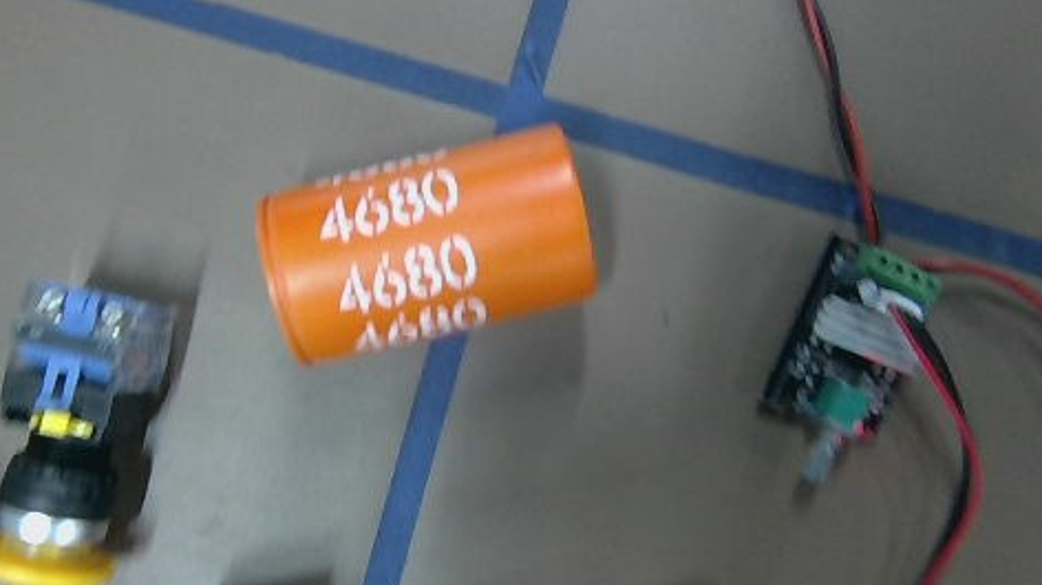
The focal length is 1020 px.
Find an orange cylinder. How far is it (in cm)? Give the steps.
Position in the image: (398, 252)
Opposite edges: (267, 283), (584, 210)
Span in the image = sqrt((584 - 267)**2 + (283 - 210)**2) = 325 px
Real span ~ 7.9 cm
Distance = focal length * real span / span in the image = 1020 * 7.9 / 325 = 24.8 cm
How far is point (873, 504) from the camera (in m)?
0.29
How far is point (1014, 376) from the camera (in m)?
0.29
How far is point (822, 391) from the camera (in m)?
0.28
